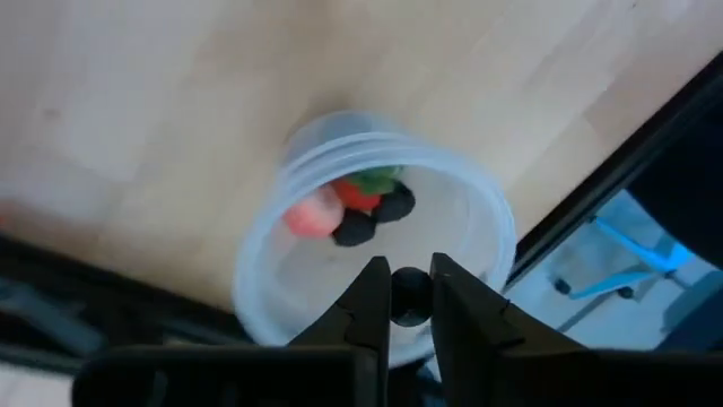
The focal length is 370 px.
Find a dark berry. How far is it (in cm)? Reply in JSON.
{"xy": [409, 299], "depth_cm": 9.2}
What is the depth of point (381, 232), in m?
0.24
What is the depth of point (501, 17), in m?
0.18
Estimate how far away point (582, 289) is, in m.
1.71
